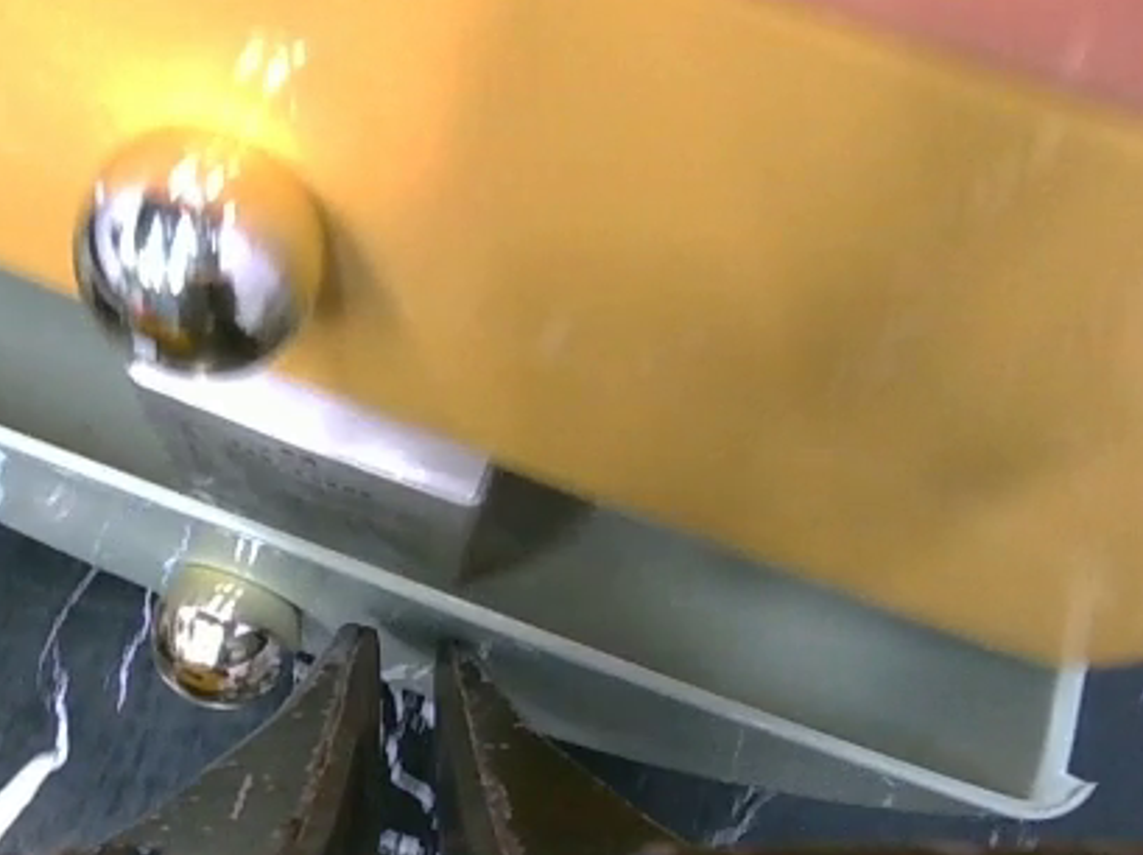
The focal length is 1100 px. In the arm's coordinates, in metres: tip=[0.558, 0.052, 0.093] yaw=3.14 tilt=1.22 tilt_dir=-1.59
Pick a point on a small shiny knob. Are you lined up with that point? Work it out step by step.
Small shiny knob: at (199, 236)
Spot straight below the gripper: (390, 755)
Gap right in the image ≈ -0.018 m
Gap up in the image ≈ 0.021 m
Image right, in the arm's axes = (cos(yaw), sin(yaw)) = (cos(3.14), sin(3.14)) = (-1.000, 0.002)
Image up, in the arm's axes = (-sin(yaw), cos(yaw)) = (-0.002, -1.000)
Move = gap right · image right + gap up · image up = -0.018 · (-1.000, 0.002) + 0.021 · (-0.002, -1.000) = (0.018, -0.021) m
Target = tip + move = (0.558, 0.052) + (0.018, -0.021) = (0.576, 0.031) m
Length of the move = √(0.018² + (-0.021)²) = 0.028 m
Lined up (within 0.02 m)? 0.028 ≥ 0.02, so no
